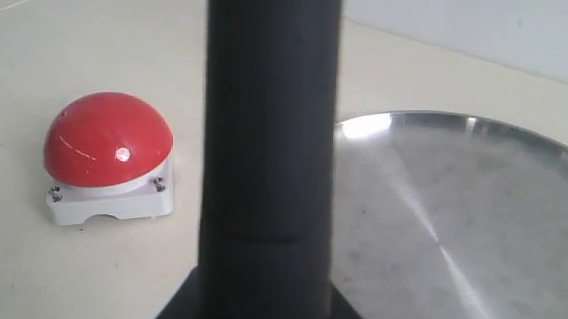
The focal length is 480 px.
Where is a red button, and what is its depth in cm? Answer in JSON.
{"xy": [106, 139], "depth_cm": 32.0}
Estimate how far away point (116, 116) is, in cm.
33.0
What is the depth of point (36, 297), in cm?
30.4
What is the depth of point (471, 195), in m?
0.34
